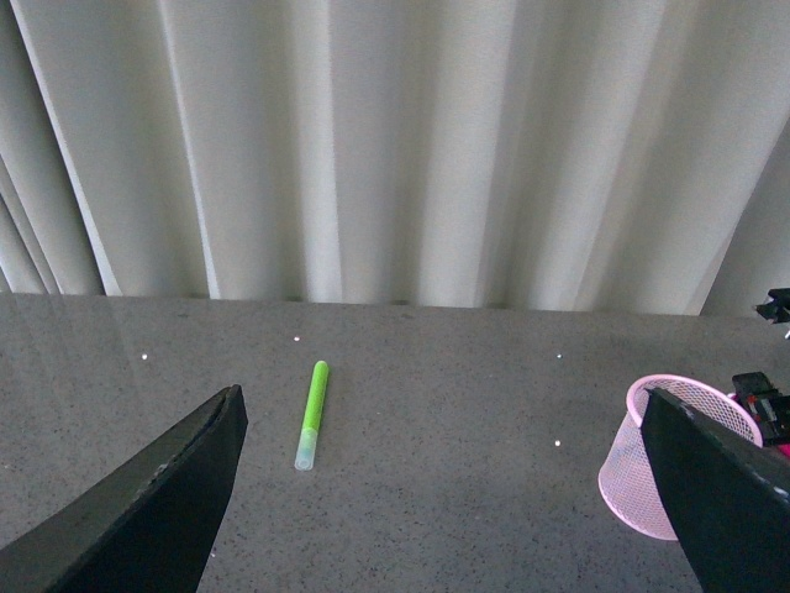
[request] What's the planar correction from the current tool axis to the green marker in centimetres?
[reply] 8.8 cm left / 26.6 cm down.
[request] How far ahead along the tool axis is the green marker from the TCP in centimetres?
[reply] 23.6 cm.
